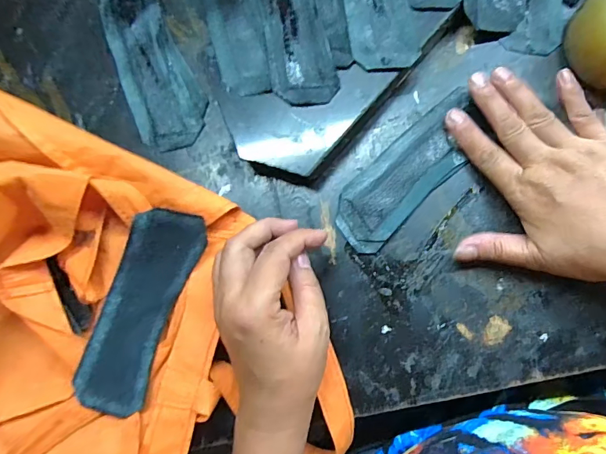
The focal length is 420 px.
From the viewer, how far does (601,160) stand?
0.26m

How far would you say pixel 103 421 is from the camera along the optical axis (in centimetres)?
31.4

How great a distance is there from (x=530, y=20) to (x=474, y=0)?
0.166 feet

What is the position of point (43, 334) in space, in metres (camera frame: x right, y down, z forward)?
(-0.180, 0.078, 0.324)

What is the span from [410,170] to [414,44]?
0.305ft

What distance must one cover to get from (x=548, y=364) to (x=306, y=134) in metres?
0.25

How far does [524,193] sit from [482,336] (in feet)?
0.36

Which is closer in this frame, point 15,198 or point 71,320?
point 15,198

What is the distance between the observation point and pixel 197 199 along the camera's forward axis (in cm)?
32.9

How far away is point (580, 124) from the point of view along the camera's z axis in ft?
0.90

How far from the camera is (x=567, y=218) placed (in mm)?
254

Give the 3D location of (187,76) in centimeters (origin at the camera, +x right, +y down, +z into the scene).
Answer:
(-9.0, -12.1, 37.5)

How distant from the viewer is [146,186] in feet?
1.07

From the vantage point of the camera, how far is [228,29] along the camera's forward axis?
1.145ft

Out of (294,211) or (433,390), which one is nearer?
(433,390)

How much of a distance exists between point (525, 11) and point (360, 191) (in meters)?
0.19

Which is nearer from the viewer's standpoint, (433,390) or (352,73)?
(433,390)

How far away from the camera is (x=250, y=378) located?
0.893 ft

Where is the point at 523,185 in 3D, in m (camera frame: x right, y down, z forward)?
(0.156, -0.029, 0.279)

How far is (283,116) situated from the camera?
13.07 inches

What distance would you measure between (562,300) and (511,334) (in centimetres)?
4.6
